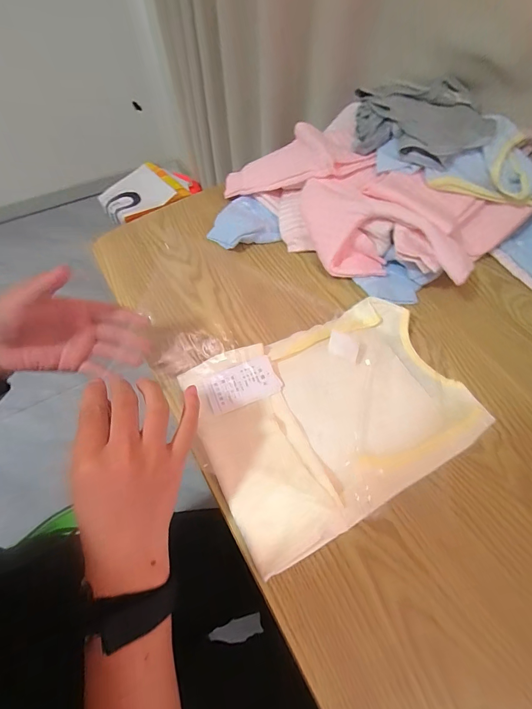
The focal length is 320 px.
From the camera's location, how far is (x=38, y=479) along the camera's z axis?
1082 mm

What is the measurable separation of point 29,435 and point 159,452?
1164mm

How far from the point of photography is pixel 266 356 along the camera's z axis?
0.382 meters

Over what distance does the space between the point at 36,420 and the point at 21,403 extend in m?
0.099

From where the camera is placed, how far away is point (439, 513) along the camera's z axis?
31.3cm

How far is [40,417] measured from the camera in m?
1.151

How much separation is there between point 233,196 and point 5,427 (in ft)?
3.822

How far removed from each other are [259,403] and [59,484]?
108.0cm

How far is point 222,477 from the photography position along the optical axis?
0.325 meters

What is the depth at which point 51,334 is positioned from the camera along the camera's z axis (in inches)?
12.78

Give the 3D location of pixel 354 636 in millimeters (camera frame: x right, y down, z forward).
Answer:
(75, 238, 271)

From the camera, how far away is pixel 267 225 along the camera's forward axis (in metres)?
0.495

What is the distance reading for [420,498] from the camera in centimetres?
31.8

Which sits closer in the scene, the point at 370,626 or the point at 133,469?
the point at 133,469

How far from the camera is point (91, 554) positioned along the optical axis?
0.221m

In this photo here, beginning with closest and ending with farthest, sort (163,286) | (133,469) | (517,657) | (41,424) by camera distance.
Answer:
(133,469)
(517,657)
(163,286)
(41,424)

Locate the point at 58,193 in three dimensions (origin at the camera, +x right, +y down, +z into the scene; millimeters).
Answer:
(-1197, -927, 1852)

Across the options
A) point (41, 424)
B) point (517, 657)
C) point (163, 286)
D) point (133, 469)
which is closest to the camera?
point (133, 469)

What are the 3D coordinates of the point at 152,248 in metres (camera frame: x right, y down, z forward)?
(-0.177, -0.165, 0.501)

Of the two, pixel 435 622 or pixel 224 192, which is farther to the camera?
pixel 224 192

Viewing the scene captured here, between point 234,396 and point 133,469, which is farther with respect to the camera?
point 234,396

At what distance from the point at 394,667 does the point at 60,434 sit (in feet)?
3.912

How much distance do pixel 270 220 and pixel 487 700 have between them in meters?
0.569
